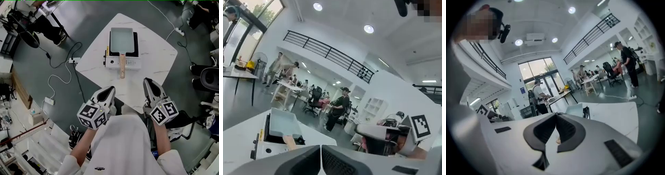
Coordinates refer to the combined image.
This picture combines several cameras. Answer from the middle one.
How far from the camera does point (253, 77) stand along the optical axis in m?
1.24

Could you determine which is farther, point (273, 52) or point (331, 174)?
point (273, 52)

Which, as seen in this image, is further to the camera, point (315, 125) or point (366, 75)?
point (366, 75)

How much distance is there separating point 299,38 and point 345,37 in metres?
2.68

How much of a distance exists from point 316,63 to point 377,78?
339.8 centimetres

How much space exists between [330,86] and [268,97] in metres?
3.61

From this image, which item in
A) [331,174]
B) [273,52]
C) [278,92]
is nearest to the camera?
[331,174]

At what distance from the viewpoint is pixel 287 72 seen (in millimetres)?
2643

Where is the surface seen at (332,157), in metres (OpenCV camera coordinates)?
(0.001, 0.075, 0.068)

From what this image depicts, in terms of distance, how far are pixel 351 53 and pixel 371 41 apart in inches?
52.27

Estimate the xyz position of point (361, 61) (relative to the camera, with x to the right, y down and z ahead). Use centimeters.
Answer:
(171.2, -157.9, 476.7)

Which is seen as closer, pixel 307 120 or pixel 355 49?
pixel 307 120

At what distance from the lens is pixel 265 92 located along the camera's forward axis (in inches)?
100.57

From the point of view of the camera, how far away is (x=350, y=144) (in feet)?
7.44

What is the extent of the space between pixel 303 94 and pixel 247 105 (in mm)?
1999

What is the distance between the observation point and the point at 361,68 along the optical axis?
4.76m

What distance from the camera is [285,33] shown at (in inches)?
167.31

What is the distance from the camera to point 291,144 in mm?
228

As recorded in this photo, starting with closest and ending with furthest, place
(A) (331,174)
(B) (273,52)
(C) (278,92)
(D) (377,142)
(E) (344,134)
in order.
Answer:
(A) (331,174)
(D) (377,142)
(C) (278,92)
(E) (344,134)
(B) (273,52)

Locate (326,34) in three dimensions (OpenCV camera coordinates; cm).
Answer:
(-31.3, -319.0, 456.5)

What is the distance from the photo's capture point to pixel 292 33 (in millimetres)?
4403

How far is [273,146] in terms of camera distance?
0.22 metres

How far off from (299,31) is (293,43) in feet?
2.73
